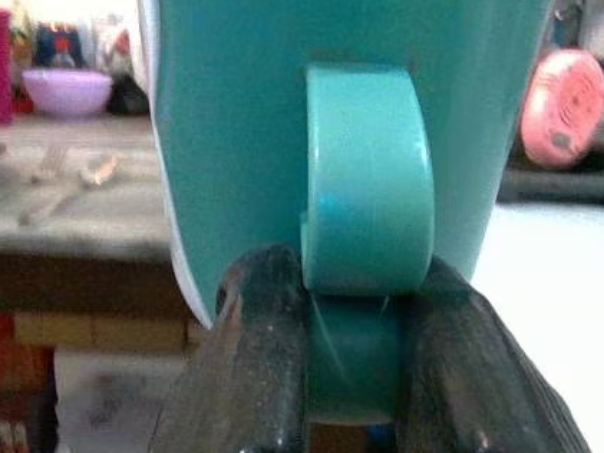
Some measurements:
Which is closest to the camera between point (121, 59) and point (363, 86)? point (363, 86)
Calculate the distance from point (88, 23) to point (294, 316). about 1.110m
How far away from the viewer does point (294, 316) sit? about 0.073m
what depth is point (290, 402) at about 0.060m
